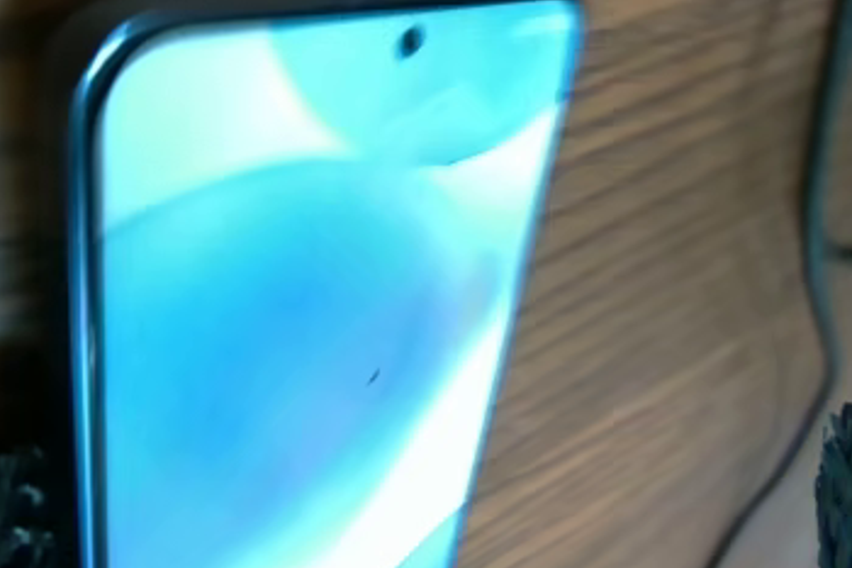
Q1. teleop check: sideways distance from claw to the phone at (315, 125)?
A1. left 0.6 inches

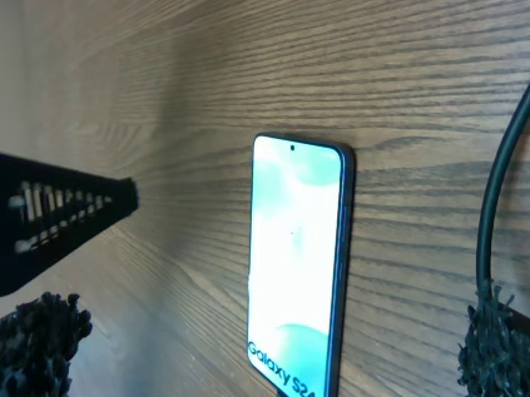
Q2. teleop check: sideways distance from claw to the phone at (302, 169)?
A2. right 0.5 inches

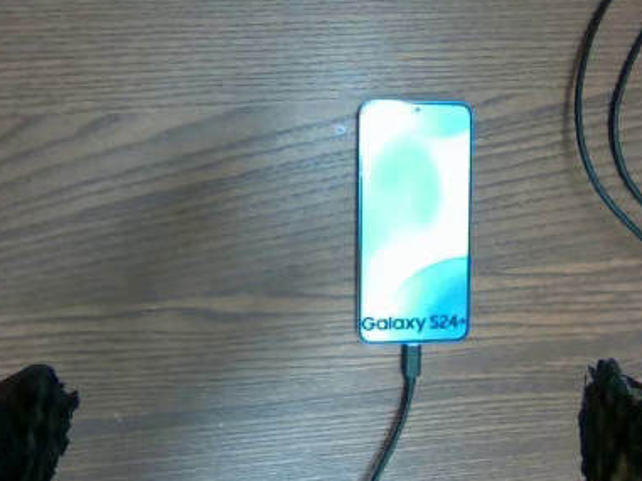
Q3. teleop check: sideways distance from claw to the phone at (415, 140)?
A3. right 2.1 inches

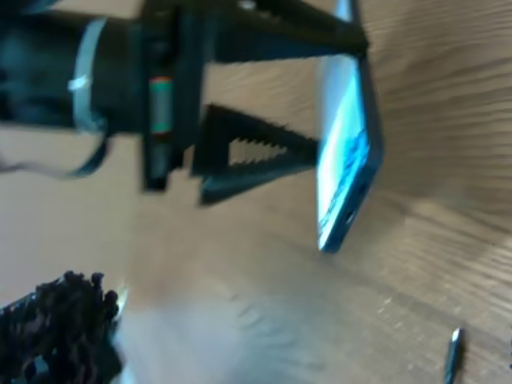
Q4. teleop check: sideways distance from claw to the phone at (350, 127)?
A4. right 0.6 inches

